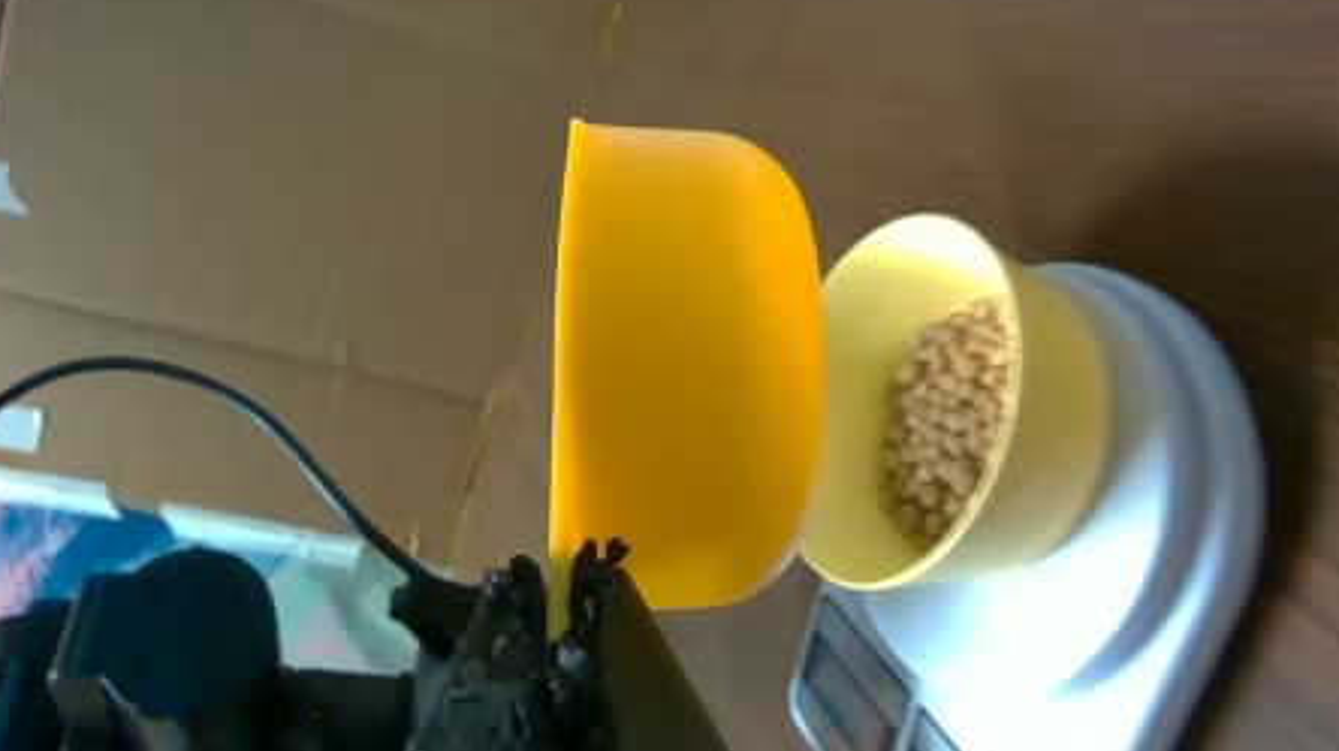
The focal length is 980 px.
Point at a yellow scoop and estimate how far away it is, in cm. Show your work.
Pixel: (692, 272)
Endpoints: (557, 375), (822, 382)
Apparent size = √((822 - 557)² + (382 - 375)²) = 265 px
Physical size ≈ 3.3 cm
Distance = focal length × physical size / apparent size = 980 × 3.3 / 265 = 12.2 cm
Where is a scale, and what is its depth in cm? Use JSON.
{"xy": [993, 695], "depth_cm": 30.1}
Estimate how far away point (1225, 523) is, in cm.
25.6
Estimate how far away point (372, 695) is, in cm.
37.9
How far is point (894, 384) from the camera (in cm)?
36.2
